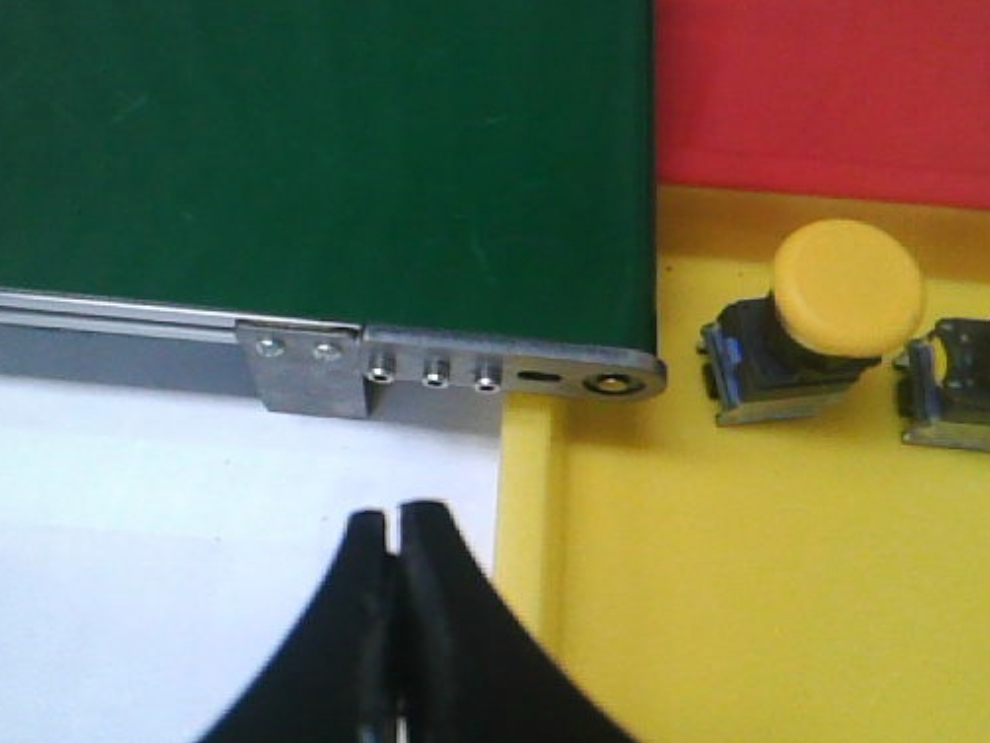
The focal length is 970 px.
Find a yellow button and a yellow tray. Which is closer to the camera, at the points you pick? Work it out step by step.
Yellow button: pixel (845, 280), depth: about 25.0 cm
Yellow tray: pixel (787, 602), depth: about 29.1 cm
Depths: 25.0 < 29.1
Closer to the camera: yellow button
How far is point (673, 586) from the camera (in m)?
0.293
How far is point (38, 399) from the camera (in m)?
0.320
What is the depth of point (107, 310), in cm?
26.0
